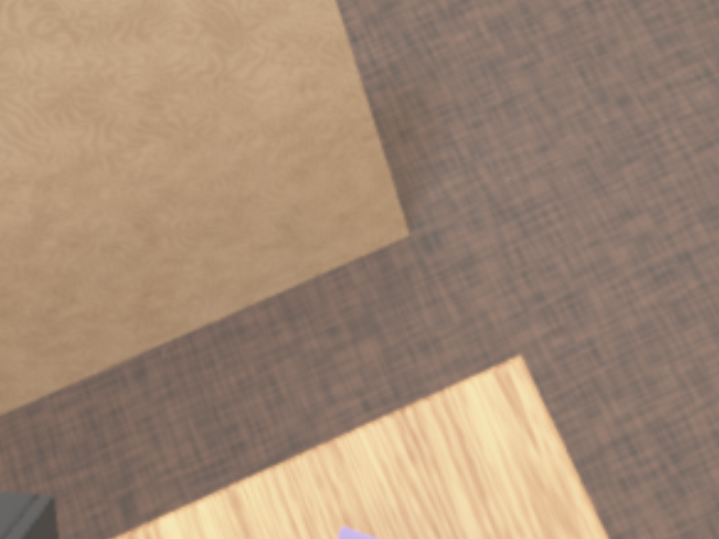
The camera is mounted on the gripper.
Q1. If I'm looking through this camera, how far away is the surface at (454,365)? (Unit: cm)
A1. It's about 107.1 cm away.

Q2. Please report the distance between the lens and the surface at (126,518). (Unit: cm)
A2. That's 107.5 cm.

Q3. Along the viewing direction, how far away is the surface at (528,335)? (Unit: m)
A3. Somewhere near 1.069 m.

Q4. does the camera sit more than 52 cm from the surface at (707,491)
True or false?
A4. True

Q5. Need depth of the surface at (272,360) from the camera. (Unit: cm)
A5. Its depth is about 110.4 cm.

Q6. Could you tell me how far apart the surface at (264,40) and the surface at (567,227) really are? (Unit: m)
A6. Around 0.497 m, point to point.

